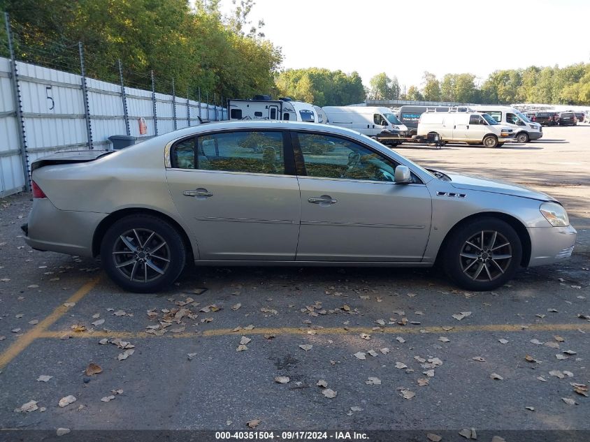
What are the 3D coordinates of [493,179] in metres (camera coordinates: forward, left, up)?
(5.83, -2.25, 0.47)

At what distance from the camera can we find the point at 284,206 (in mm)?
4906

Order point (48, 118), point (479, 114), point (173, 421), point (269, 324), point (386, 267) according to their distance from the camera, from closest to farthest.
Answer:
point (173, 421), point (269, 324), point (386, 267), point (48, 118), point (479, 114)

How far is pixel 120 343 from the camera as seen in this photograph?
13.0ft

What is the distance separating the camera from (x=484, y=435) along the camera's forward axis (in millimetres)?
2923

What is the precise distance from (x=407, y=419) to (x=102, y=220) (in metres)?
3.31

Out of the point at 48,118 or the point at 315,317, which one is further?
the point at 48,118

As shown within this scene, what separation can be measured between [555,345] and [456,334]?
2.45 feet

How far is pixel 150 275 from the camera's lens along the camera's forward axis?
495 centimetres

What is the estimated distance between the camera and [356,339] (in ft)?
13.5

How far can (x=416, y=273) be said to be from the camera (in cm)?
583

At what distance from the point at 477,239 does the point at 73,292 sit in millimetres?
4013

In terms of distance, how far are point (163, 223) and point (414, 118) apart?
1404 inches

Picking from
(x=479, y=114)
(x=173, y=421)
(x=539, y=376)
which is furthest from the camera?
(x=479, y=114)

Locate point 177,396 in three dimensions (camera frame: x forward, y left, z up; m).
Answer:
(3.28, 0.74, -1.11)

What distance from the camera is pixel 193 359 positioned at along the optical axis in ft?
12.3

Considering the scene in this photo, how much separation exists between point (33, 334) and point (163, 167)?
183 centimetres

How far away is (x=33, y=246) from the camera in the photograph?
5.06 m

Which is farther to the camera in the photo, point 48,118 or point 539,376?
point 48,118

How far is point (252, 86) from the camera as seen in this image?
53.5 m

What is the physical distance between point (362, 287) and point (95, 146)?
1062 cm

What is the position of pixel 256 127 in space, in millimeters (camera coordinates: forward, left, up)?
(5110, 377, 927)

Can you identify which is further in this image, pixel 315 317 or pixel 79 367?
pixel 315 317
